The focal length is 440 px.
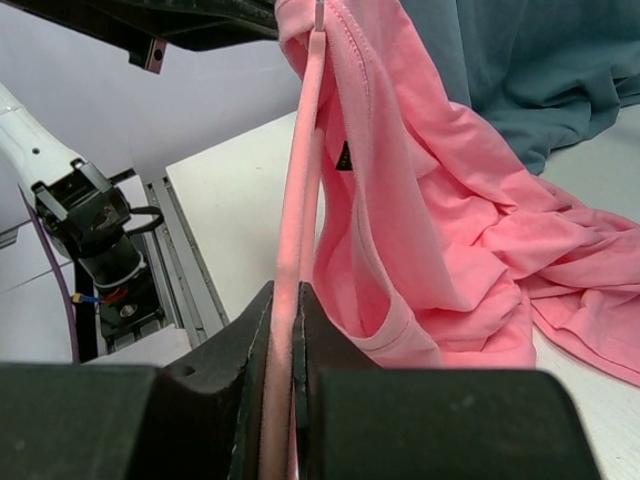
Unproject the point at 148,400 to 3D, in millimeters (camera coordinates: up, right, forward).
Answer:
(-15, -16, 39)

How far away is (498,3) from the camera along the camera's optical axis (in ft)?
1.553

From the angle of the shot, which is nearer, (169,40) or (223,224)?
(169,40)

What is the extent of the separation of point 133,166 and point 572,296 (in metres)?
0.726

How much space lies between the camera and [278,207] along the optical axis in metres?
0.591

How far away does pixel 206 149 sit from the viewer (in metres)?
0.840

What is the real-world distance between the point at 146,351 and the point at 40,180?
20.1 cm

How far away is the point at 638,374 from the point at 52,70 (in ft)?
2.680

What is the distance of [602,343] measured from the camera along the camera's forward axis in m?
0.329

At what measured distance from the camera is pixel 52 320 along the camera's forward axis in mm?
520

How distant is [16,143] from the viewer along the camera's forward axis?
0.420 metres

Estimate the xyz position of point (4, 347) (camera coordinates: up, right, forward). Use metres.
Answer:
(-0.129, -0.377, 0.502)

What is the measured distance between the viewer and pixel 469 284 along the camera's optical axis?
351 mm

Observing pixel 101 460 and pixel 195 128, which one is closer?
pixel 101 460

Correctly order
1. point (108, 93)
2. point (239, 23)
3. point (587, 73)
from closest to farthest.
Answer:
point (239, 23)
point (587, 73)
point (108, 93)

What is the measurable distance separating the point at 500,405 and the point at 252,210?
23.01 inches

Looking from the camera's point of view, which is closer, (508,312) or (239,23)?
(239,23)

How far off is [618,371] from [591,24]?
1.445ft

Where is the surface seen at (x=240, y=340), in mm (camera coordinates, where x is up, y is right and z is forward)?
(-21, -17, 91)

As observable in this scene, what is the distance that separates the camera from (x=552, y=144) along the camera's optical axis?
0.516m

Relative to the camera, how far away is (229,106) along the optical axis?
816 millimetres

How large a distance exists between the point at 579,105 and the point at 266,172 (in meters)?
0.432

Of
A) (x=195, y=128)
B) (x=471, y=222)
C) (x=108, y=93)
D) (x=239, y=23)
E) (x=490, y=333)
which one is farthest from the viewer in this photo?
(x=195, y=128)
